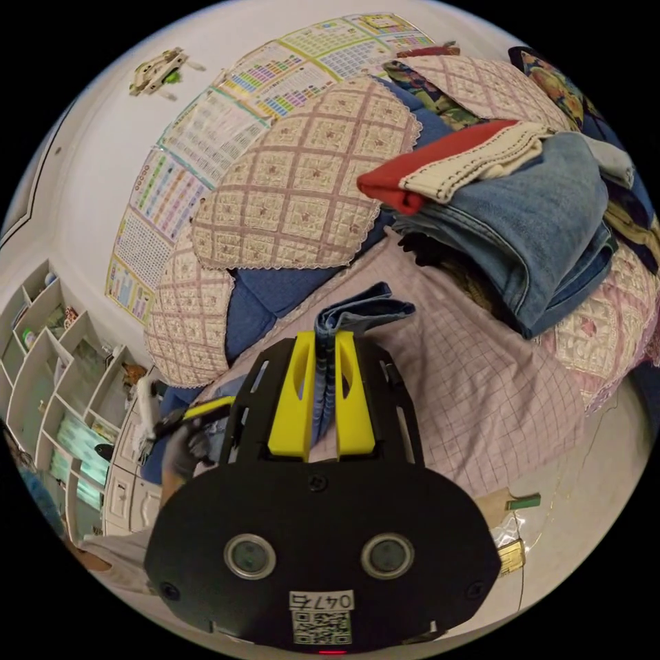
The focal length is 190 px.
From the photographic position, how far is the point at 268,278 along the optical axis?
0.780m

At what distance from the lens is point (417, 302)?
1.374 feet

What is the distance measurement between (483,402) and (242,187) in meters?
0.997

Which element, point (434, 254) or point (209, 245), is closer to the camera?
point (434, 254)

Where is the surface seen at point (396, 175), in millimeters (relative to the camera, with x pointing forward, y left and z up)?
(237, -103, 244)

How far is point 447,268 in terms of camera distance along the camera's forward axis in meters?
0.374

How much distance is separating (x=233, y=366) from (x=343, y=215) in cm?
93.7

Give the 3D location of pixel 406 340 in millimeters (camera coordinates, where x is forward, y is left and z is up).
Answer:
(386, -161, -22)

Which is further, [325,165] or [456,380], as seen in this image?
[325,165]

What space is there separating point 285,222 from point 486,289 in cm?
67.9

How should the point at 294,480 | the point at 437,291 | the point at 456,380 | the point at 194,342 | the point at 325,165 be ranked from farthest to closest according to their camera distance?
the point at 194,342
the point at 325,165
the point at 437,291
the point at 456,380
the point at 294,480

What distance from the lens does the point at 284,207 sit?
640 millimetres

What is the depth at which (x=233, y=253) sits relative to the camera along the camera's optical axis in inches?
30.49

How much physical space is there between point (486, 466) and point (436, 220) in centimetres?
38.0

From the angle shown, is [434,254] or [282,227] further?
[282,227]

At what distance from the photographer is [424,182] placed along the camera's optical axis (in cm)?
20.0

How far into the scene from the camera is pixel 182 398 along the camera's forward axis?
4.131ft

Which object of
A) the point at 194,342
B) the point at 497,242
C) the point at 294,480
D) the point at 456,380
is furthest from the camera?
the point at 194,342

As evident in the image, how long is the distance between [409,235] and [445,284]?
0.503ft

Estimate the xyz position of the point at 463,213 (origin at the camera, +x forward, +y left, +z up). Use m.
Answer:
(0.181, -0.165, 0.145)

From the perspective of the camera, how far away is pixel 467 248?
21.0cm

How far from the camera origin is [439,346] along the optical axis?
324 mm

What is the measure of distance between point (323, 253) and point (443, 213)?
52.0 centimetres
